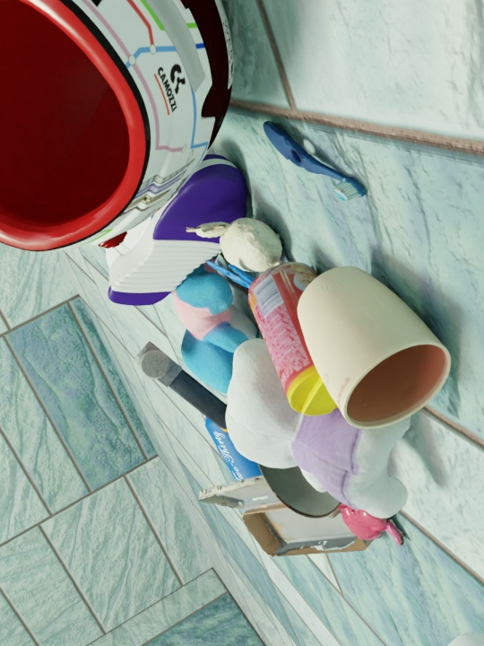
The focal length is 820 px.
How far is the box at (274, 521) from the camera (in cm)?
102.3
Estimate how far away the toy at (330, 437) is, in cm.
76.6
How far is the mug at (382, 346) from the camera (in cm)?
61.5
